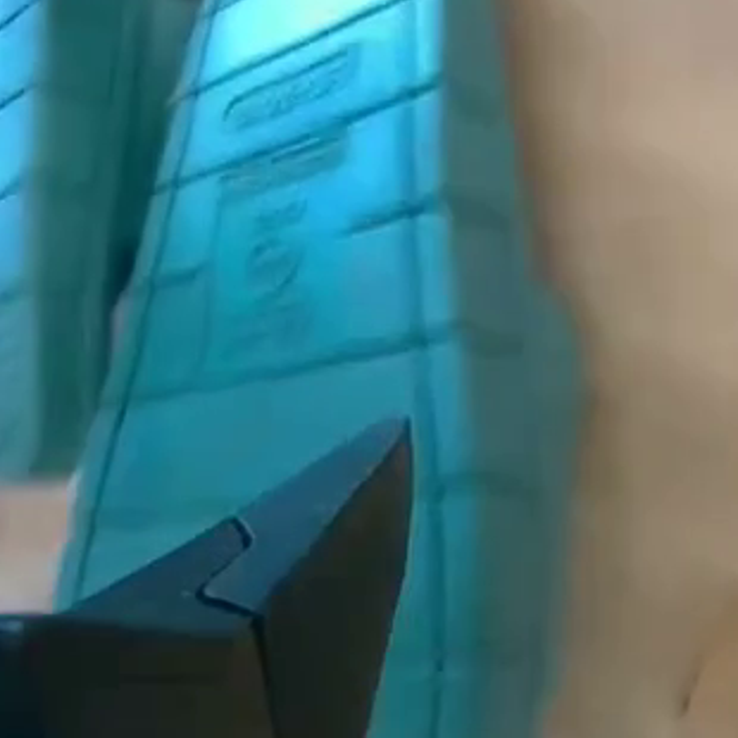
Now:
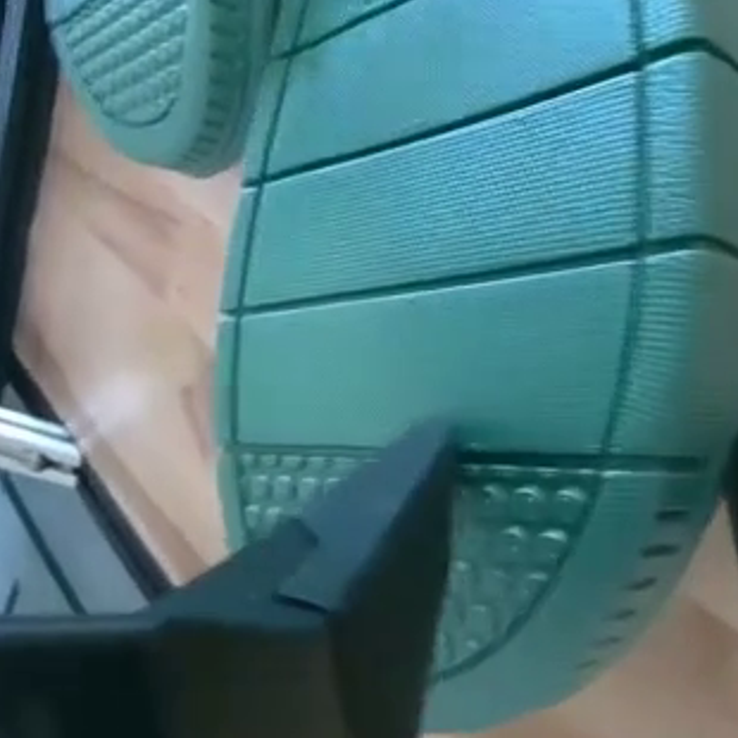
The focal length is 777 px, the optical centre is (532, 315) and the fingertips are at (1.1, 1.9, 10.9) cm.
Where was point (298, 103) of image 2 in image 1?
[131, 449]
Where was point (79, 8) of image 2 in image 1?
out of view
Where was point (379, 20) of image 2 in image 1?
[208, 396]
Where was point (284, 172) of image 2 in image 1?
[119, 510]
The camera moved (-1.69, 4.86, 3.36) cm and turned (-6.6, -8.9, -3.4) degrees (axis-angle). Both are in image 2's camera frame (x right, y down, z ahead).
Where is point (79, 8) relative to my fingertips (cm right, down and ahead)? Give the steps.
Match in image 1: out of view, so can't triangulate
Estimated depth ≈ 19.7 cm
Right of the camera ≈ -11.6 cm
Down from the camera ≈ -7.9 cm
From the fingertips = (right, down, depth) - fingertips = (-11.6, -7.9, 19.7) - (1.1, 1.9, 10.9) = (-12.7, -9.8, 8.8) cm
Between the fingers? no
